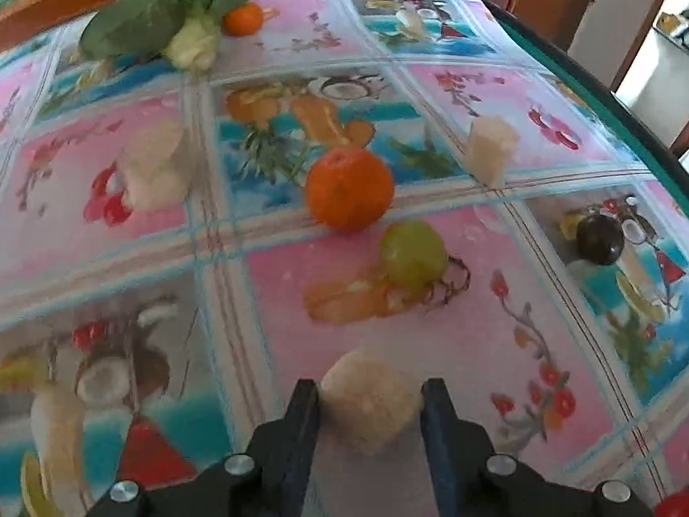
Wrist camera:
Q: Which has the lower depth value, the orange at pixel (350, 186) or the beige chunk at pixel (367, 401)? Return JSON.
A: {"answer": "beige chunk"}
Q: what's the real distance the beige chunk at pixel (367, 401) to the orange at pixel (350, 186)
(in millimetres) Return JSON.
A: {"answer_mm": 81}
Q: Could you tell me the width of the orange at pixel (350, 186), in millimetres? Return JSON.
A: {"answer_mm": 34}
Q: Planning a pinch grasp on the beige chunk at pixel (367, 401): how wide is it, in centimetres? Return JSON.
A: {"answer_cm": 2.8}
